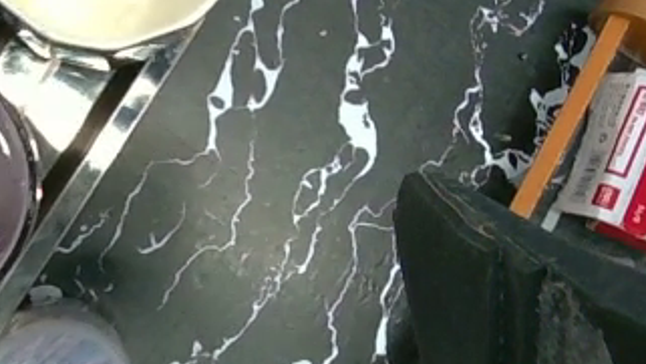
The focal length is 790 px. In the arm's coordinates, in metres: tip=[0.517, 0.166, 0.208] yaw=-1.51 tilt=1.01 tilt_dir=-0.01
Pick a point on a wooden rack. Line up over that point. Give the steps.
Wooden rack: pixel (573, 107)
Where the gripper would land: (123, 189)
Offset right in the image ≈ 0.189 m
Offset up in the image ≈ 0.035 m
Image right, in the arm's axes = (cos(yaw), sin(yaw)) = (cos(-1.51), sin(-1.51)) = (0.061, -0.998)
Image up, in the arm's axes = (-sin(yaw), cos(yaw)) = (0.998, 0.061)
Move = offset right × image right + offset up × image up = 0.189 × (0.061, -0.998) + 0.035 × (0.998, 0.061) = (0.046, -0.186) m
New position = tip + move = (0.517, 0.166) + (0.046, -0.186) = (0.563, -0.020) m
Distance to move = √(0.046² + (-0.186)²) = 0.192 m
Lined up to begin with (within 0.02 m)? 0.192 ≥ 0.02, so no
